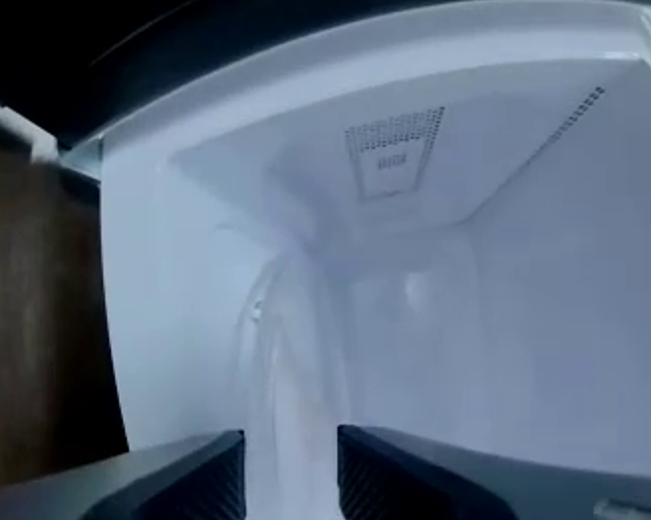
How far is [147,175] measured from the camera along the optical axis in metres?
0.101

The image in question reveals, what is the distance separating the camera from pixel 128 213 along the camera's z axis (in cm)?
10.0

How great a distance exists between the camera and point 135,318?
0.095 m

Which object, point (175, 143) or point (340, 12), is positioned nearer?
point (340, 12)

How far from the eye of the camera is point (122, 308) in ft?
0.313

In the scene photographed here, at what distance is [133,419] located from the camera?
9.6 centimetres

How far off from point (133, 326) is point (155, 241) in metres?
0.033

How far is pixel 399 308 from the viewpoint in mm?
283

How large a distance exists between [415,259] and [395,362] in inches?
3.95

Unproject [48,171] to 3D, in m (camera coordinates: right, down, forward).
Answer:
(-0.116, -0.041, 0.095)

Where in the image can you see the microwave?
[596, 300]

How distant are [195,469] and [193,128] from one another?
0.360 ft

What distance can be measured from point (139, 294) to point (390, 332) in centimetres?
23.3

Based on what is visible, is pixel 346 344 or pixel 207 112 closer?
pixel 207 112

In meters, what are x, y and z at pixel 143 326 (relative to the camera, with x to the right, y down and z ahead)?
(-0.066, 0.024, 0.094)

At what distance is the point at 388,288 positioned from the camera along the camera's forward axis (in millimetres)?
287

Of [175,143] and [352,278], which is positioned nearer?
[175,143]

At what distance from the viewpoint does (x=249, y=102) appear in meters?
0.095
